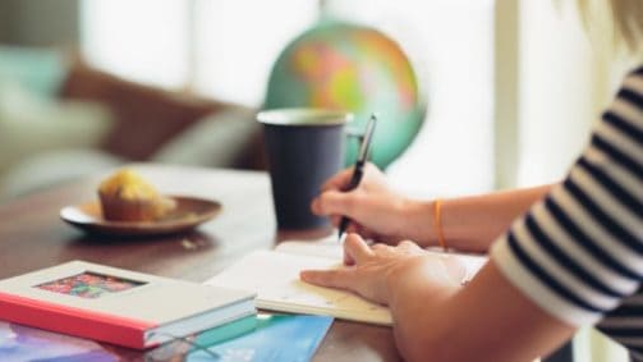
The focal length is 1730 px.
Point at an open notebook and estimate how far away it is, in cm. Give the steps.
Location: (301, 293)
Edges: (209, 280), (469, 278)
Apparent span = sqrt((469 - 209)^2 + (280 - 278)^2) = 260 px
Physical span ≈ 24.3 cm
Distance from the camera = focal length * physical span / apparent span = 1730 * 24.3 / 260 = 161.7 cm
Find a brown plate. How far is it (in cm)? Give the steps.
Location: (164, 225)
Edges: (60, 218), (219, 212)
Apparent span = sqrt((219 - 60)^2 + (218 - 212)^2) = 159 px
Physical span ≈ 16.8 cm
Distance from the camera = focal length * physical span / apparent span = 1730 * 16.8 / 159 = 182.8 cm
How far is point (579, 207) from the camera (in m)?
1.321
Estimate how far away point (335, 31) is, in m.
1.972
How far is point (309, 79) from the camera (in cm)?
196.3
